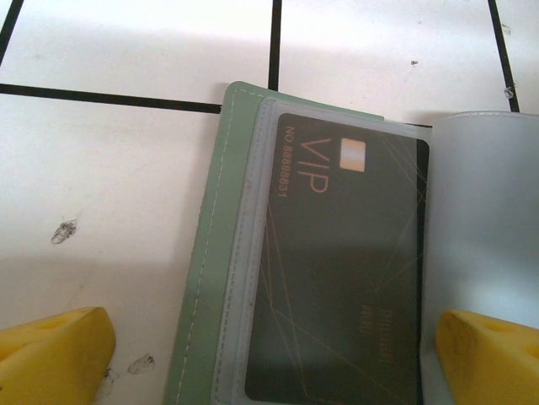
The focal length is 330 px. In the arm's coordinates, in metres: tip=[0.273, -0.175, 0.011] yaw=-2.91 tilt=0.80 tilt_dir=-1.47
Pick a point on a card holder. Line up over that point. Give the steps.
Card holder: pixel (210, 278)
Going straight down, the gripper lands at: (272, 325)
Error right in the image ~ -0.017 m
Error up in the image ~ 0.013 m
Image right, in the arm's axes = (cos(yaw), sin(yaw)) = (cos(-2.91), sin(-2.91)) = (-0.973, -0.230)
Image up, in the arm's axes = (-sin(yaw), cos(yaw)) = (0.230, -0.973)
Move = error right * image right + error up * image up = -0.017 * (-0.973, -0.230) + 0.013 * (0.230, -0.973) = (0.020, -0.009) m
Target = tip + move = (0.273, -0.175) + (0.020, -0.009) = (0.293, -0.184) m
Distance to move = sqrt(0.020**2 + (-0.009)**2) = 0.022 m
Lined up before the move (within 0.02 m)? 0.022 >= 0.02, so no
